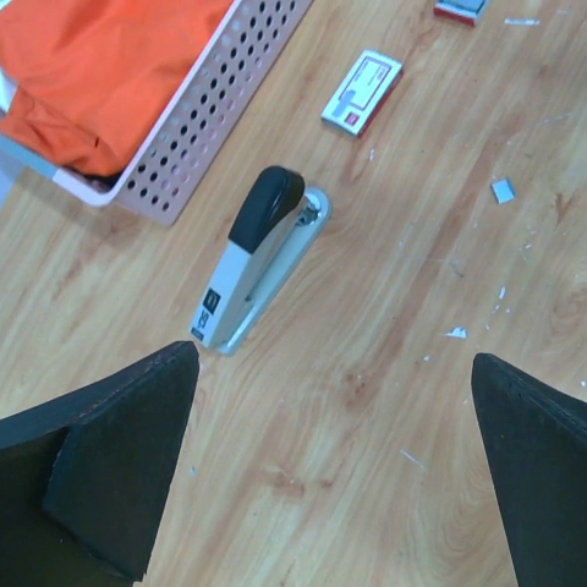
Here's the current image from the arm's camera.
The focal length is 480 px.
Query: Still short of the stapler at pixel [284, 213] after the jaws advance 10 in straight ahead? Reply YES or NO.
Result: NO
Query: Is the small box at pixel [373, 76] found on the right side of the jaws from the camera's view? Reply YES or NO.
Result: YES
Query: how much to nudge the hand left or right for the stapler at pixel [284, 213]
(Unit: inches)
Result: 1.5 in to the left.
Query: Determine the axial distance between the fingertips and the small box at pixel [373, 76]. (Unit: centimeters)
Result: Looks like 30.7 cm.
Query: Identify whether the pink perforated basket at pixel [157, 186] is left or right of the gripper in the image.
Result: Left!
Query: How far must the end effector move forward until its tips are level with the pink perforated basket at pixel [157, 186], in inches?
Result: Something like 9.2 in.
